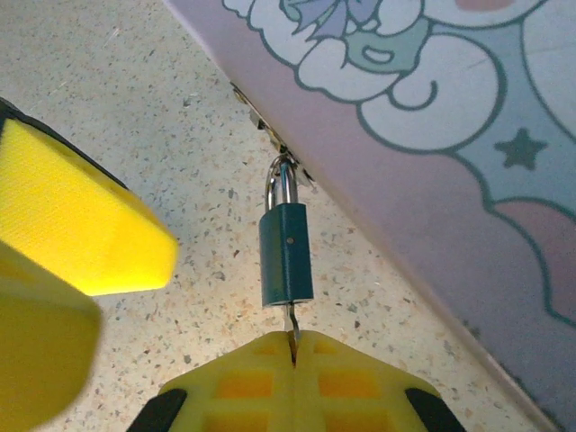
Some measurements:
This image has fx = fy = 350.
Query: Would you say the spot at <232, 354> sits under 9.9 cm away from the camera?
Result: yes
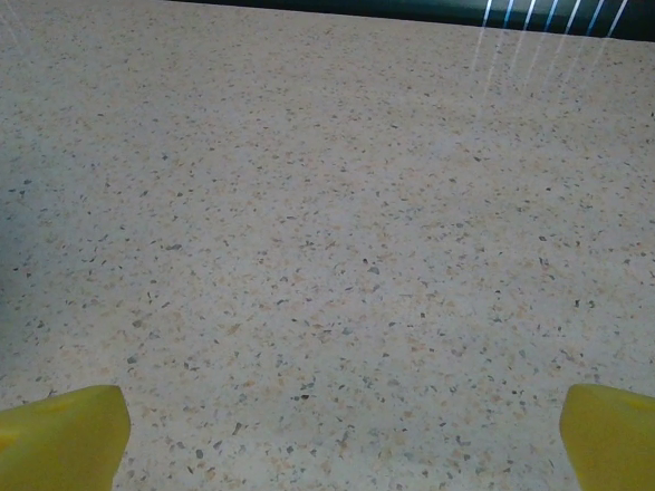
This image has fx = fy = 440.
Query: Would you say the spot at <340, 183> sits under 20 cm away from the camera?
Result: no
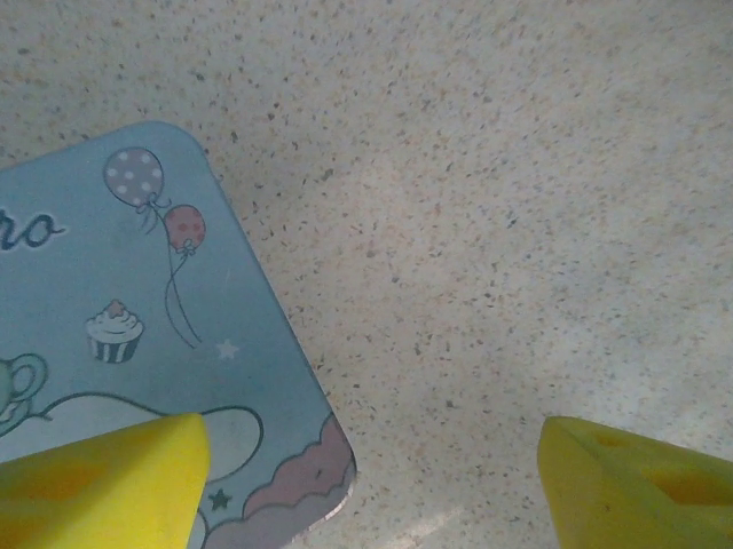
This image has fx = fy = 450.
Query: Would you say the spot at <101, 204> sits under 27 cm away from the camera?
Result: yes
